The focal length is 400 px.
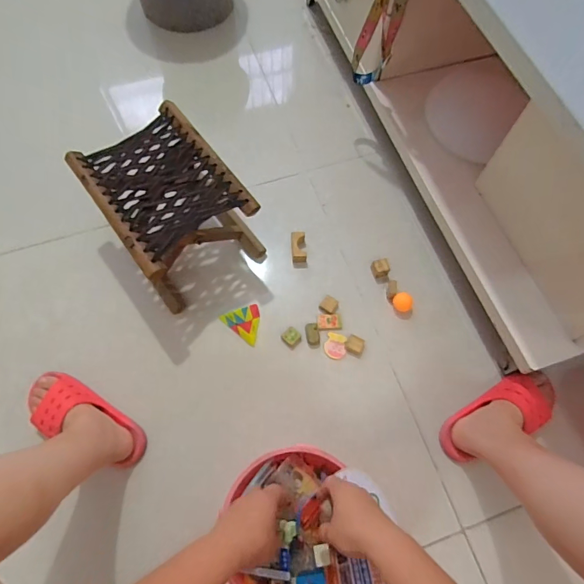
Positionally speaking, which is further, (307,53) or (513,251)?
(307,53)

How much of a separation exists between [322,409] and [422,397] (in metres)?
0.197

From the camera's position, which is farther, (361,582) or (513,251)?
(513,251)

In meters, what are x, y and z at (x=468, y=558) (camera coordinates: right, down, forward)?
(0.310, 0.467, 0.699)

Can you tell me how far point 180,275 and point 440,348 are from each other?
568 millimetres

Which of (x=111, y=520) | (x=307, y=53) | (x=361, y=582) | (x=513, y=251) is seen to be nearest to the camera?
(x=361, y=582)

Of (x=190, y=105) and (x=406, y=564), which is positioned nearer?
(x=406, y=564)

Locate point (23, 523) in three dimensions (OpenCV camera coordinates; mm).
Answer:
(-287, 248, 427)

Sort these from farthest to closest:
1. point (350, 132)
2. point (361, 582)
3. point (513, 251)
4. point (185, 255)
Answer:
1. point (350, 132)
2. point (185, 255)
3. point (513, 251)
4. point (361, 582)

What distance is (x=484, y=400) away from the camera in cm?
74.8

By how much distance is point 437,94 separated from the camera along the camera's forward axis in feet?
3.014

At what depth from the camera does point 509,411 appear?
0.694m

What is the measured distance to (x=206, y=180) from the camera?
0.729 m

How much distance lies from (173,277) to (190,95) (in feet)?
1.976

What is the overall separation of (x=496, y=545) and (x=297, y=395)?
1.413 ft

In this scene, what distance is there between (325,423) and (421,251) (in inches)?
17.38

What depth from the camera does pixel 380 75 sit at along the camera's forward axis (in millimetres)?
959

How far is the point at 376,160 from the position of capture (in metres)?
1.013

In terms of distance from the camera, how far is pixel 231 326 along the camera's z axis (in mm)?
819

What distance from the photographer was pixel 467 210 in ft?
2.788

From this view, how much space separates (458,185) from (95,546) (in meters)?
0.974

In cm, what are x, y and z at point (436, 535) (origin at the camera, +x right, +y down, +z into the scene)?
(25.7, 43.4, 71.2)

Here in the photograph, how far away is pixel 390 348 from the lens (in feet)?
2.692
